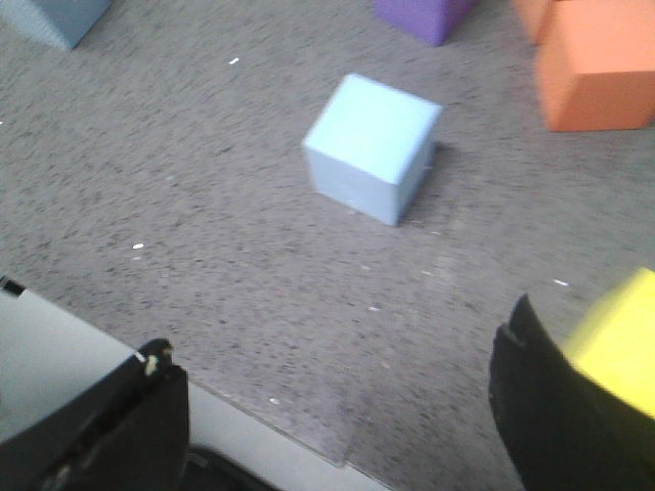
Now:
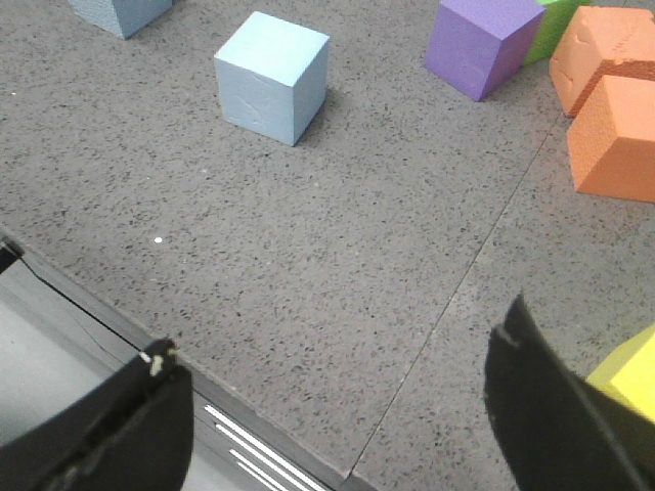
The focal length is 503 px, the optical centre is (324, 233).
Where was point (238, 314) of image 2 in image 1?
[222, 321]
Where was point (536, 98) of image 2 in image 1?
[499, 30]
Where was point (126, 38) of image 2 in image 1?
[72, 49]
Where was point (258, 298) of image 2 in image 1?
[238, 303]
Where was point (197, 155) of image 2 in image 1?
[160, 165]
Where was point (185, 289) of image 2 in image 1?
[171, 304]
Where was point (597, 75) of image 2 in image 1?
out of view
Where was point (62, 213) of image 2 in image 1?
[44, 249]
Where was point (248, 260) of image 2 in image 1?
[224, 266]
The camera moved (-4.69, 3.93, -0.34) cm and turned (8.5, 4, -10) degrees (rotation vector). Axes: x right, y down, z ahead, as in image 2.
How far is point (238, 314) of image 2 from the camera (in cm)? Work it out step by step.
Same point in image 1: (222, 321)
Lens distortion: small
Corrected for the turn = (222, 321) rotated by (-8.5, -4, 10) degrees = (159, 379)
Shift in x = 159 - 238 = -79 px
Pixels from centre = 159 - 324 = -165 px
Depth = (focal length · move right - pixels from centre · move ahead) / shift = (503 · (-4.69) - (-165) · (-0.34)) / (-79) = (-2359.07 - 56.1) / (-79) = -2415.17 / (-79) = 30.6 cm
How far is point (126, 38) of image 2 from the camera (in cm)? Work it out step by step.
Same point in image 1: (72, 49)
Lens distortion: small
Corrected for the turn = (72, 49) rotated by (-8.5, -4, 10) degrees = (70, 82)
Shift in x = 70 - 126 = -56 px
Pixels from centre = 70 - 324 = -254 px
Depth = (focal length · move right - pixels from centre · move ahead) / shift = (503 · (-4.69) - (-254) · (-0.34)) / (-56) = (-2359.07 - 86.36) / (-56) = -2445.43 / (-56) = 43.7 cm
